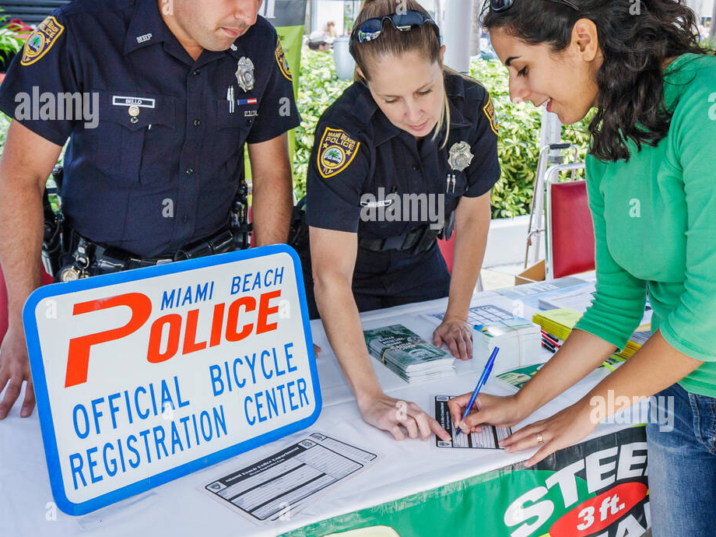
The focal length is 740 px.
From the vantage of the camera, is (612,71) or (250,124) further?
(250,124)

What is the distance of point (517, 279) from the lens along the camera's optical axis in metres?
3.28

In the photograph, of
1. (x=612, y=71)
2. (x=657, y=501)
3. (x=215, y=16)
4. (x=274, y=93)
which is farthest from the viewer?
(x=274, y=93)

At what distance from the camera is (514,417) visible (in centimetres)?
136

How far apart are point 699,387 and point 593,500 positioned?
348 millimetres

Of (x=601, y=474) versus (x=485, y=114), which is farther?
(x=485, y=114)

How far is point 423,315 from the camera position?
198cm

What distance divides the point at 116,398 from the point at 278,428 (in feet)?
0.97

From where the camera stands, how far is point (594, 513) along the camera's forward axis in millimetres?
1390

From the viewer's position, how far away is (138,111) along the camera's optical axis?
68.7 inches

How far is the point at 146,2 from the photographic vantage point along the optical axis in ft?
5.75

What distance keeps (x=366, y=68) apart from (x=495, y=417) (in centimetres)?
80

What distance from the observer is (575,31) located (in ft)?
3.43

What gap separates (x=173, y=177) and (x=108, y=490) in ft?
2.87

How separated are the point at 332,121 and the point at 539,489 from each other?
92 centimetres

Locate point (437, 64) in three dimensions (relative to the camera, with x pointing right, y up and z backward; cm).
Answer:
(18, 46, -165)

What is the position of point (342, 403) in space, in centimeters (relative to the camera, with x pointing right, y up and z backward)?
(-3, -27, -149)

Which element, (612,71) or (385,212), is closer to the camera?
(612,71)

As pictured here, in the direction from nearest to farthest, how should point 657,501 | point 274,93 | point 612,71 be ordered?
point 612,71 < point 657,501 < point 274,93

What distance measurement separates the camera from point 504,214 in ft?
17.4

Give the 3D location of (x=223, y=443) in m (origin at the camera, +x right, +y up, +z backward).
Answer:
(-0.22, -0.29, -1.26)

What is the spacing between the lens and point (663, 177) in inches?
40.6

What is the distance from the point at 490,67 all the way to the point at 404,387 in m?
6.22
